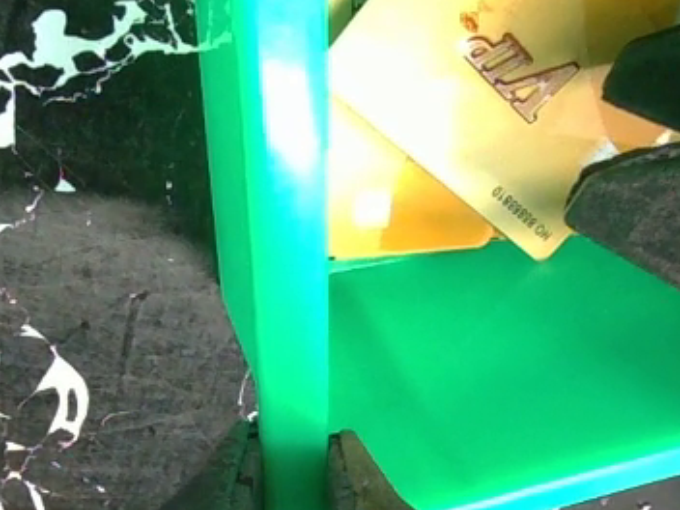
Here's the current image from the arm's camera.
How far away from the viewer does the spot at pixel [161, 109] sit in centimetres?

It's about 17.6 centimeters away.

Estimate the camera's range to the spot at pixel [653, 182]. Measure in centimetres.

It's roughly 13.9 centimeters from the lens.

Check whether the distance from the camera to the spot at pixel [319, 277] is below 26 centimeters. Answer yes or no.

Yes.

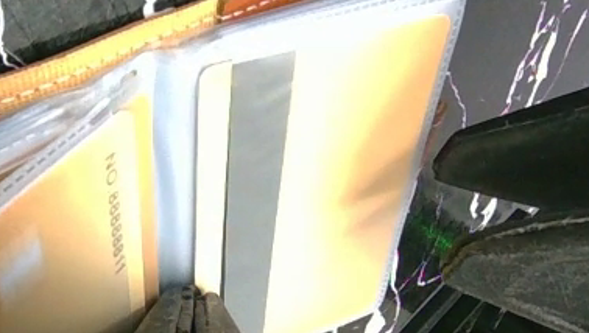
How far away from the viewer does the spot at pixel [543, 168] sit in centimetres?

It's about 16.4 centimeters away.

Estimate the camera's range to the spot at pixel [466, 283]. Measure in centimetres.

It's roughly 13.8 centimeters from the lens.

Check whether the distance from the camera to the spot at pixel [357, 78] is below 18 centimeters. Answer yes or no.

Yes.

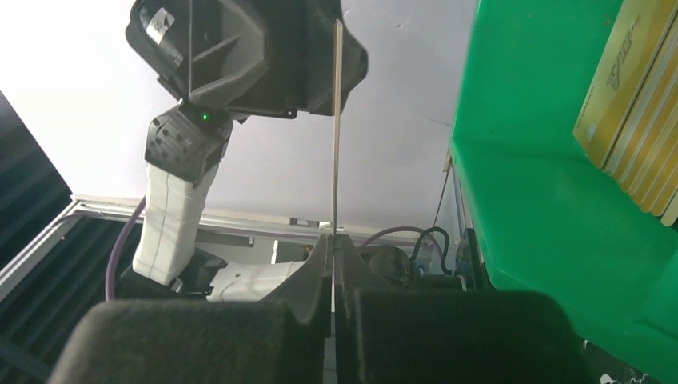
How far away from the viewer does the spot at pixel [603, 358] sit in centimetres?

It's about 17.8 centimeters away.

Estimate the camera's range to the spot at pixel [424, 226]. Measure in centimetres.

It's roughly 80.4 centimeters from the lens.

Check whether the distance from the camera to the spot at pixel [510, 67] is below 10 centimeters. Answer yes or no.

No.

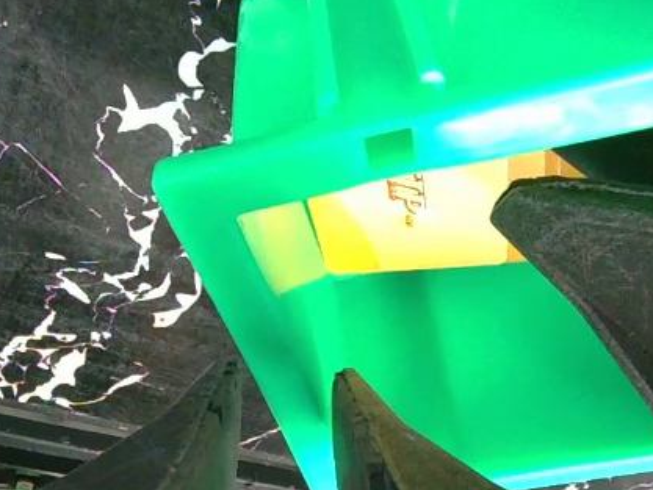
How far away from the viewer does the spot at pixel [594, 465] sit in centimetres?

It's about 17.1 centimeters away.

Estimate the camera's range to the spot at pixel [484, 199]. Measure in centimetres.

It's roughly 18.5 centimeters from the lens.

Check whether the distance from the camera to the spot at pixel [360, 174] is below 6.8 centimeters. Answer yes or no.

No.

